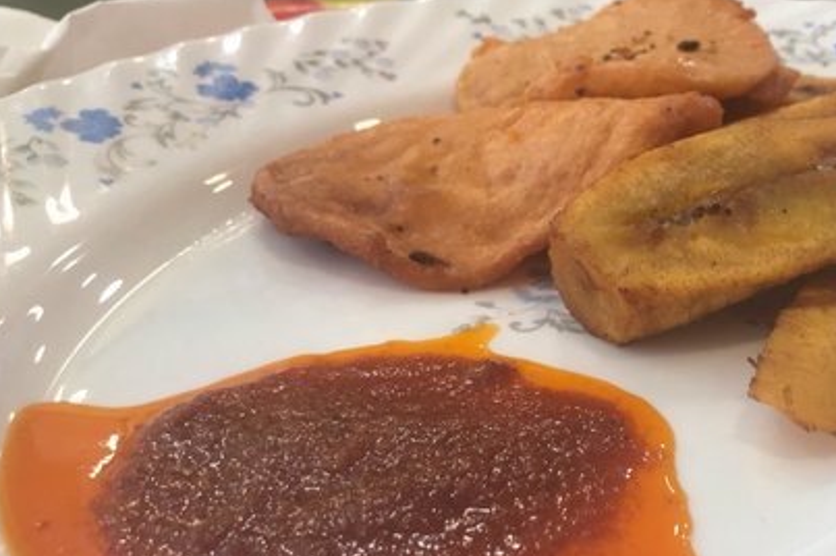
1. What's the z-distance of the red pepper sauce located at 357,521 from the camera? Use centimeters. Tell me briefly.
The camera sees the red pepper sauce located at 357,521 at a depth of 24.6 cm.
